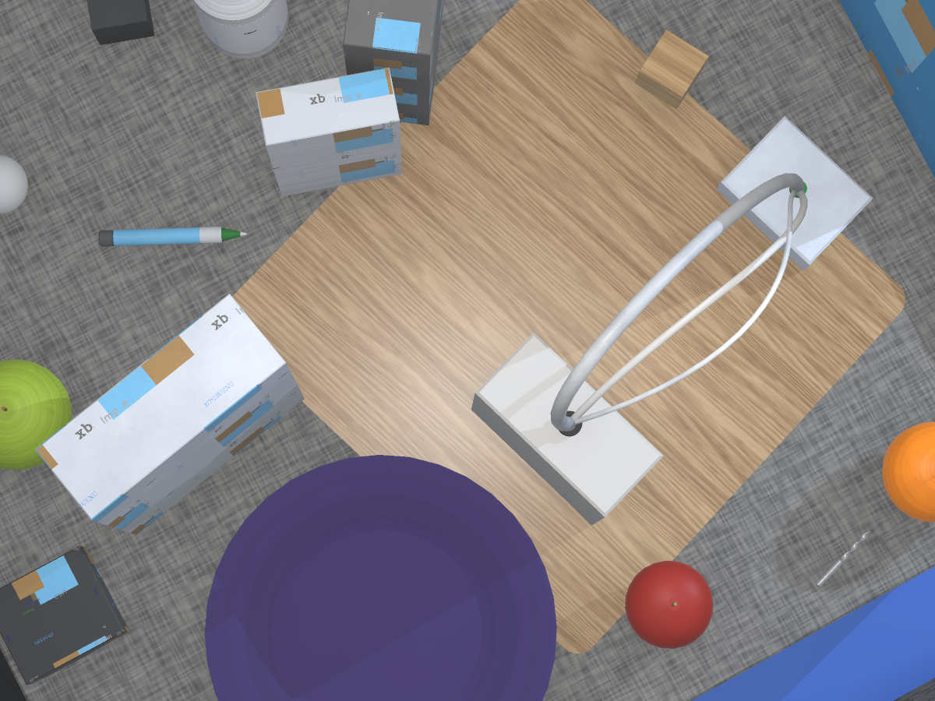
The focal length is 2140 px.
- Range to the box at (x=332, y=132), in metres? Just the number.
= 1.45
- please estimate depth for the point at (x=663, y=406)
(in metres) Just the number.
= 1.60
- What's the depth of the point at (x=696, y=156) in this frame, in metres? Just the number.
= 1.63
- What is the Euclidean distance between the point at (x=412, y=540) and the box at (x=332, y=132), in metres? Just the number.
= 0.32
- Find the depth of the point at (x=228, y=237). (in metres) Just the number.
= 1.60
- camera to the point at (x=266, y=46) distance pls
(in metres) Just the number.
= 1.62
